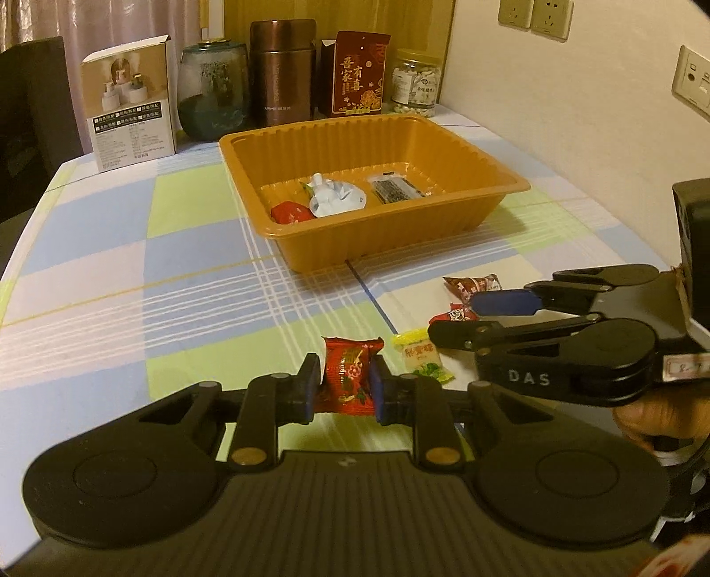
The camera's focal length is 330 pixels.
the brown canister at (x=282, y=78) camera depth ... 45 cm
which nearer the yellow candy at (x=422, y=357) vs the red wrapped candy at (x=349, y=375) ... the red wrapped candy
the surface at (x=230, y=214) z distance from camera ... 33 cm
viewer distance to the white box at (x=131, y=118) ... 36 cm
